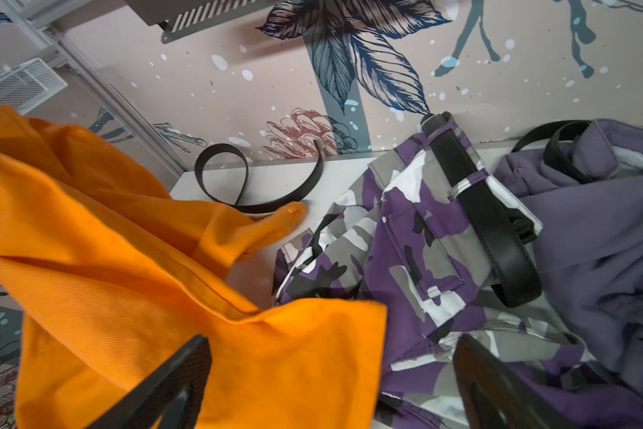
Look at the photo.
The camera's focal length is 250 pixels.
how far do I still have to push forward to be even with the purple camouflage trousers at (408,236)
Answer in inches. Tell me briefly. About 9.8 inches.
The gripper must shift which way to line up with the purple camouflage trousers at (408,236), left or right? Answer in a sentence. Pretty sure it's right.
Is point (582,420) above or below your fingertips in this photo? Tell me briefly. Point (582,420) appears below the fingertips in the photo.
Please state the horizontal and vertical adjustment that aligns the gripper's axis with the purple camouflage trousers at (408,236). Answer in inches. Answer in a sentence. Move 4.4 inches to the right and 4.5 inches down.
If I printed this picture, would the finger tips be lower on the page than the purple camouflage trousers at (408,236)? Yes.
